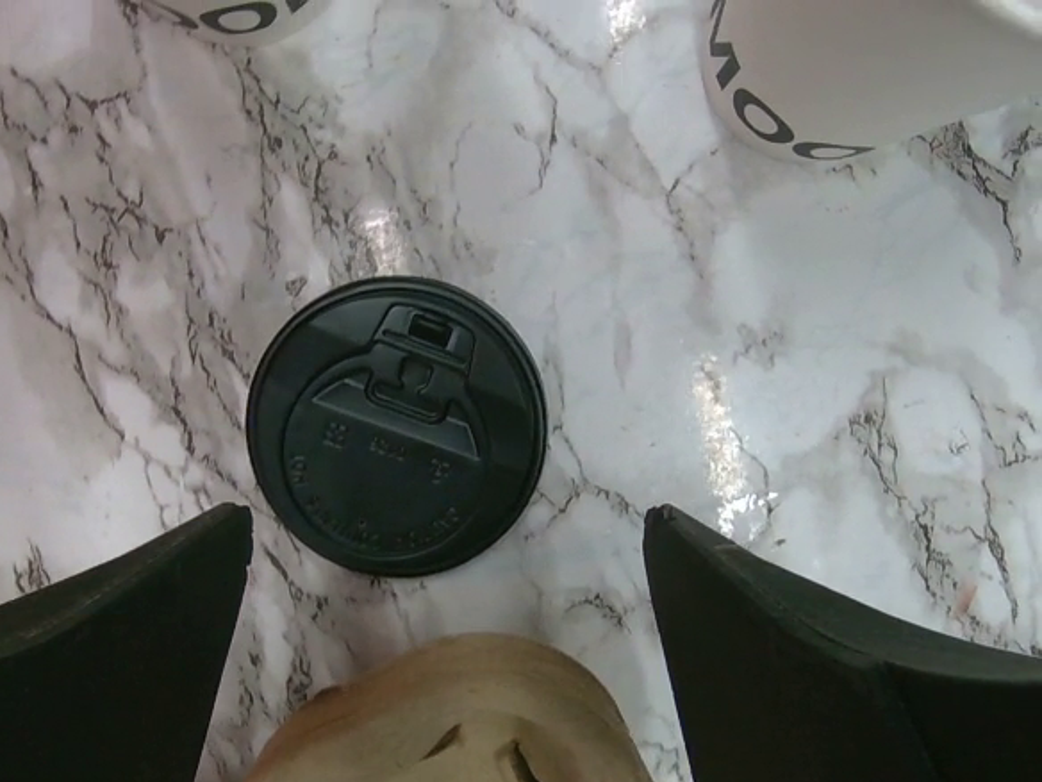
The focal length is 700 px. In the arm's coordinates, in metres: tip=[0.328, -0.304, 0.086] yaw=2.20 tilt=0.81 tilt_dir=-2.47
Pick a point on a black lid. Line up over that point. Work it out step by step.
Black lid: pixel (396, 427)
Spot straight below the gripper: (461, 489)
Gap right in the picture: about -0.019 m
Gap up in the picture: about 0.019 m
Picture right, in the arm's axes = (cos(yaw), sin(yaw)) = (cos(2.20), sin(2.20)) = (-0.589, 0.808)
Picture up, in the arm's axes = (-sin(yaw), cos(yaw)) = (-0.808, -0.589)
Move = gap right * picture right + gap up * picture up = -0.019 * (-0.589, 0.808) + 0.019 * (-0.808, -0.589) = (-0.004, -0.027) m
Goal = tip + move = (0.328, -0.304) + (-0.004, -0.027) = (0.324, -0.331) m
Distance to move = sqrt((-0.004)^2 + (-0.027)^2) = 0.027 m
Lined up before the move (within 0.02 m)? 0.027 >= 0.02, so no
